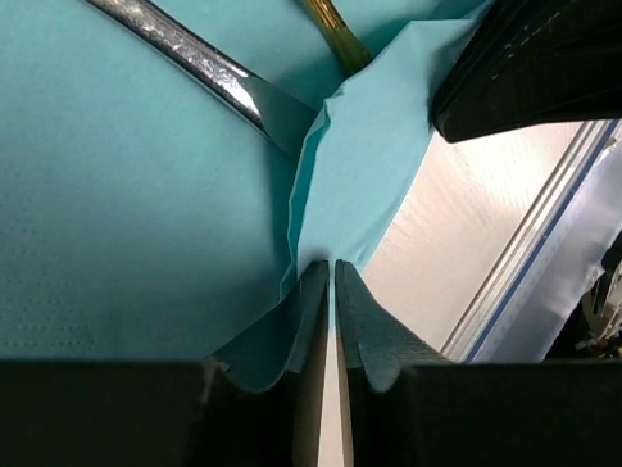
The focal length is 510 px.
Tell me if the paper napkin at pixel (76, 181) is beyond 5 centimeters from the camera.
yes
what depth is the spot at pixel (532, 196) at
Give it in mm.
299 millimeters
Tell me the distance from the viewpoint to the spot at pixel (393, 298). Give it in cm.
20.6 centimeters
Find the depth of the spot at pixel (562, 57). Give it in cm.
12.5 centimeters
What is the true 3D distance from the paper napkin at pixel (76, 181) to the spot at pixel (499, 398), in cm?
6.8 centimeters
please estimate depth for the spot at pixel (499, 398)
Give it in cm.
3.2 centimeters
